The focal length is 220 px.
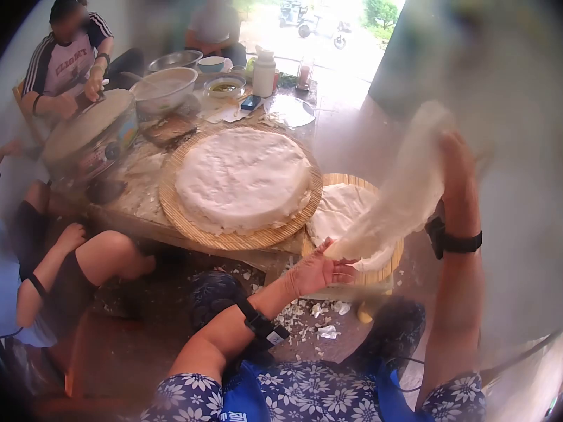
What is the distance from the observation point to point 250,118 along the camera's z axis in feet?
2.282

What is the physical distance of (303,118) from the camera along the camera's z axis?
0.729 m

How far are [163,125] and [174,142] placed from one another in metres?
0.098

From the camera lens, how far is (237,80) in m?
0.785

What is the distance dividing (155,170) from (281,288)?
1.506 ft

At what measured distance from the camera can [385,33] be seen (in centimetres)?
623.7

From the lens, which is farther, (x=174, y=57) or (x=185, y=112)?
(x=174, y=57)

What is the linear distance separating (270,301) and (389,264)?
0.511 metres

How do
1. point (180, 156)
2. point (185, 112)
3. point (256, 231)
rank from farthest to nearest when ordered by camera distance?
point (185, 112)
point (180, 156)
point (256, 231)

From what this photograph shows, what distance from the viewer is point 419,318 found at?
16.02 inches

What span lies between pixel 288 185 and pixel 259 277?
1.647ft

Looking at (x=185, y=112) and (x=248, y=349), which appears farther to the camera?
(x=185, y=112)

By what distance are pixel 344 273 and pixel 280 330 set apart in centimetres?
16.8

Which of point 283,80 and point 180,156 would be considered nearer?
point 180,156

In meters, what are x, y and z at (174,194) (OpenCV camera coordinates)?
(-0.264, -0.041, 0.483)

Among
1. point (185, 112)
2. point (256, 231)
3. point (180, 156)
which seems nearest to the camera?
point (256, 231)

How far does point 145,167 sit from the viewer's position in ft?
1.707

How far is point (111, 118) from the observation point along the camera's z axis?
0.417m

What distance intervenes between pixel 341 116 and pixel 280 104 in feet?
3.648

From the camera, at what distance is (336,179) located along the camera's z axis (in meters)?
0.851

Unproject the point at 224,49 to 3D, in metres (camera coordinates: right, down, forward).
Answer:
(-0.448, -1.212, 1.246)

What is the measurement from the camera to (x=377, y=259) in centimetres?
66.2

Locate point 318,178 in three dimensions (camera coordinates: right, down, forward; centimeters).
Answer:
(9.9, -8.8, 57.2)
